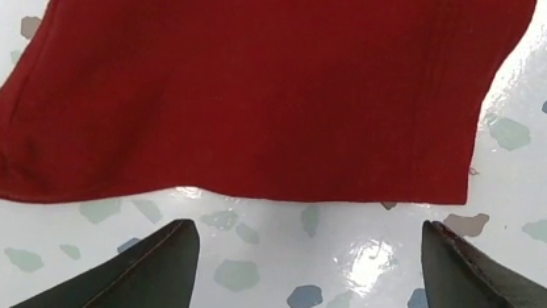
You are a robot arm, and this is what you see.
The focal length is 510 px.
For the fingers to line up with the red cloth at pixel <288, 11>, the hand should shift 0.8 centimeters left.
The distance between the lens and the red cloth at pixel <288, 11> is 18.5 centimeters.
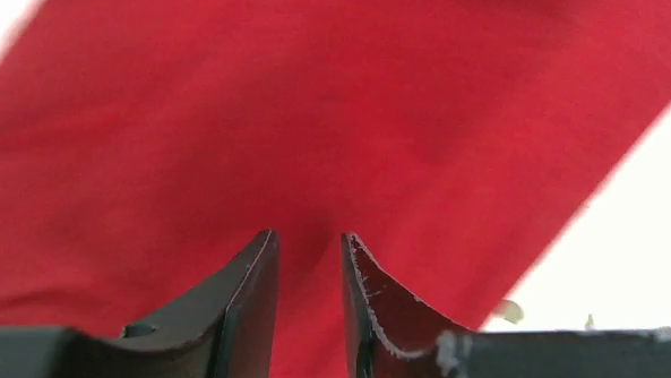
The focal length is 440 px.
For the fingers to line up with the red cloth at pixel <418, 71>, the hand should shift 4.2 centimeters right.
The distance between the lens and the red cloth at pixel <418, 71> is 17.2 centimeters.
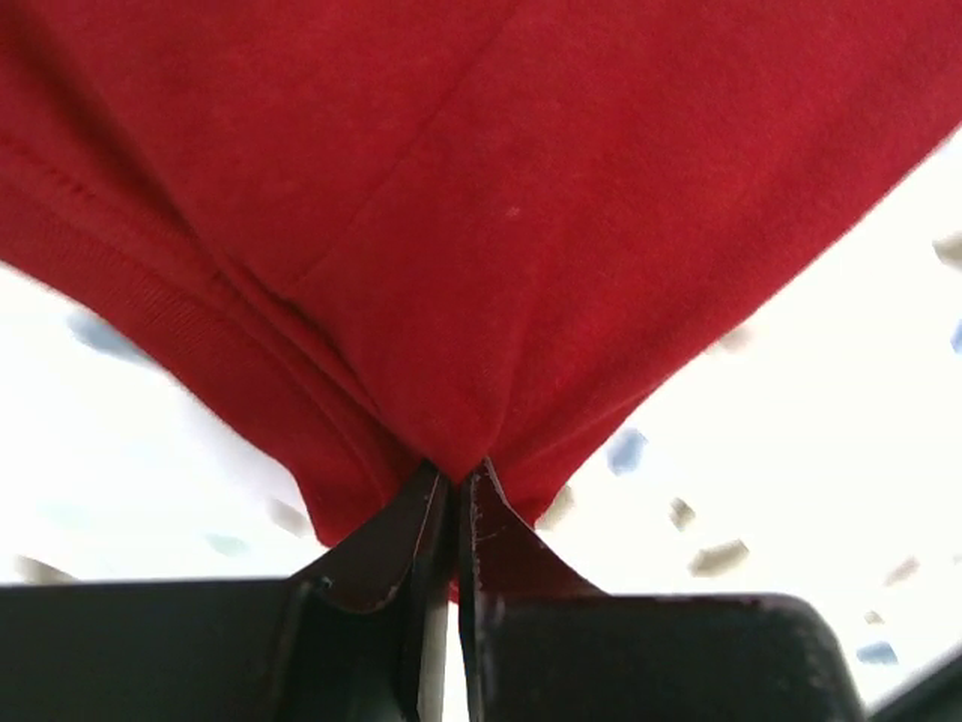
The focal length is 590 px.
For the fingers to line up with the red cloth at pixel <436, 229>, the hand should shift 0.3 centimeters left.
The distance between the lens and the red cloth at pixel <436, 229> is 12.6 centimeters.
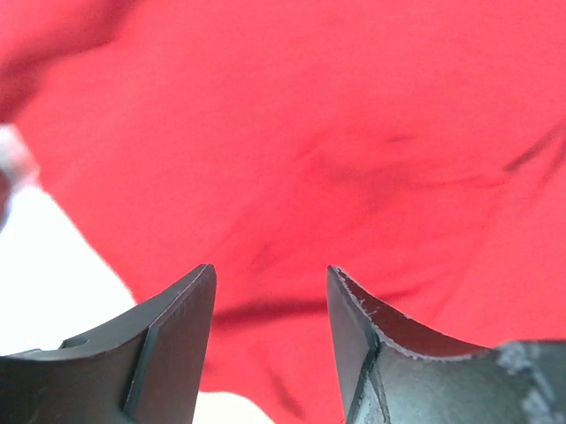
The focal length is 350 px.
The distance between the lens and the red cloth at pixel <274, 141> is 21.4 centimeters.
